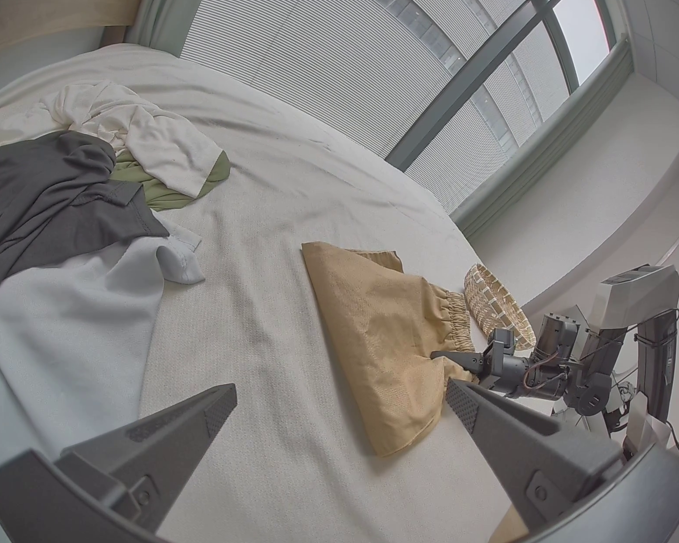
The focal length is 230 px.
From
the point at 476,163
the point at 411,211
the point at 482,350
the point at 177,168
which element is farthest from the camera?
the point at 476,163

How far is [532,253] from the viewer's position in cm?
148.2

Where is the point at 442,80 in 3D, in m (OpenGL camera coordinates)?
(0.624, 1.146, -1.032)

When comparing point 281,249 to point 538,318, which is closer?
point 281,249

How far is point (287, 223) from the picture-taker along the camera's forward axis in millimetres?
318

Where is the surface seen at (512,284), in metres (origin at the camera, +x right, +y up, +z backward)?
(1.436, -0.107, -1.597)

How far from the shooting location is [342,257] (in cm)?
29.1

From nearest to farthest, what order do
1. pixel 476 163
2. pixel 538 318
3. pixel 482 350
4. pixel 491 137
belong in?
pixel 482 350 → pixel 491 137 → pixel 476 163 → pixel 538 318

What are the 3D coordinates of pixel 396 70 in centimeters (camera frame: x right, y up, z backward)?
(31.3, 109.6, -95.4)

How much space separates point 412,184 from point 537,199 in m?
1.242

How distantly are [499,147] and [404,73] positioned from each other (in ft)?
2.981

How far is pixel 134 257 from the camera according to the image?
0.134m

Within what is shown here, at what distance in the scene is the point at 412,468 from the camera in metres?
0.186

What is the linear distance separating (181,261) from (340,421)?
0.660ft

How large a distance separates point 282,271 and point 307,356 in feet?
0.336

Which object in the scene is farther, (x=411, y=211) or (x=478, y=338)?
(x=411, y=211)

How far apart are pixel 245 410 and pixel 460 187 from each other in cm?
187.7

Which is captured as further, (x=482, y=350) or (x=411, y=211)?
(x=411, y=211)

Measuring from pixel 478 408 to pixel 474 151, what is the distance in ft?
5.852

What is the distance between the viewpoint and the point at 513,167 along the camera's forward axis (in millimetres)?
1336

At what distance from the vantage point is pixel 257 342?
19.1 centimetres

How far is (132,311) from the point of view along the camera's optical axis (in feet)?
0.415

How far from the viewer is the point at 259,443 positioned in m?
0.138
